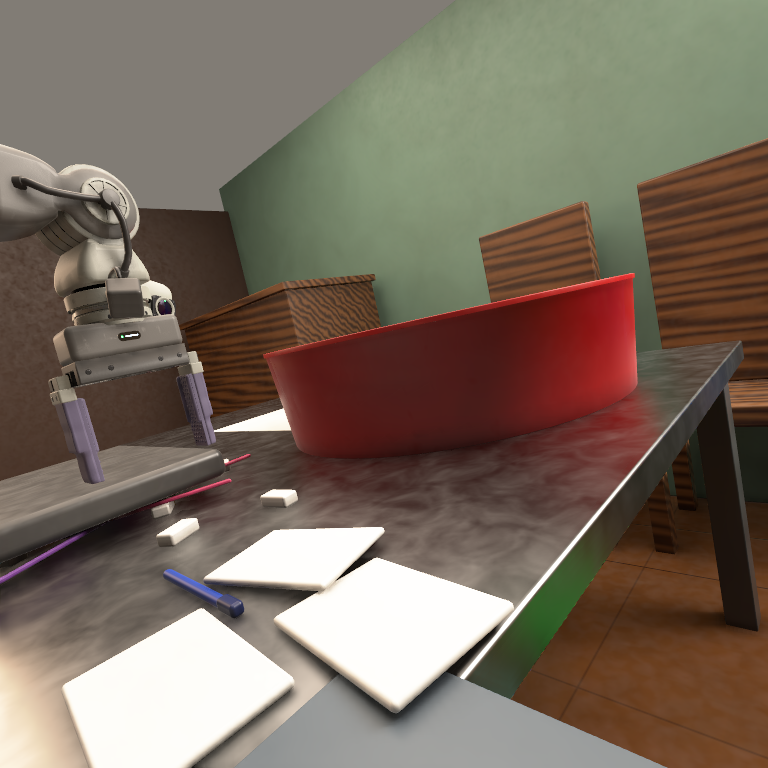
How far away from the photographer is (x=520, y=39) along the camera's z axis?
203.9 centimetres

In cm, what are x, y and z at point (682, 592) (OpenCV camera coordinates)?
(90.7, 63.4, 142.5)

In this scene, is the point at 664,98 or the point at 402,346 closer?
the point at 402,346

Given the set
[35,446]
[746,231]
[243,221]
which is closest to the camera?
[746,231]

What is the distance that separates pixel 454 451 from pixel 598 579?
1158 millimetres

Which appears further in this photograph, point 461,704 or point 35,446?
point 35,446

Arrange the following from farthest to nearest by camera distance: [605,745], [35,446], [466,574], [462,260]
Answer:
[35,446], [462,260], [466,574], [605,745]

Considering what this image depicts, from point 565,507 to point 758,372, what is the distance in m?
1.619

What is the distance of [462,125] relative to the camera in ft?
7.570

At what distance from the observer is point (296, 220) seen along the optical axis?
329.7 centimetres

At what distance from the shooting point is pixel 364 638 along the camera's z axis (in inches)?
12.50

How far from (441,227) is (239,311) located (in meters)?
1.239

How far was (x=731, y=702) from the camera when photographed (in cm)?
104.0

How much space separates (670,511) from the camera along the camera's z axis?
1625 mm

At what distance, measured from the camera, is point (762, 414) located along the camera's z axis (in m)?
1.376

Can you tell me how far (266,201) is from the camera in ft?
11.399

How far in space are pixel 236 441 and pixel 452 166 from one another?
71.84 inches

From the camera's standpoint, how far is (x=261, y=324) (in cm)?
260.0

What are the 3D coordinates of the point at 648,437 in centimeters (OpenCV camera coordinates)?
(35.3, 7.1, 62.5)

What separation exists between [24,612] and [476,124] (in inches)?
96.45

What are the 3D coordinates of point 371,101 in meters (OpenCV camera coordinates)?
(-0.070, -1.590, 2.639)

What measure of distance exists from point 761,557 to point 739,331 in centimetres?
75.4

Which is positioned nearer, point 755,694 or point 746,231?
point 755,694
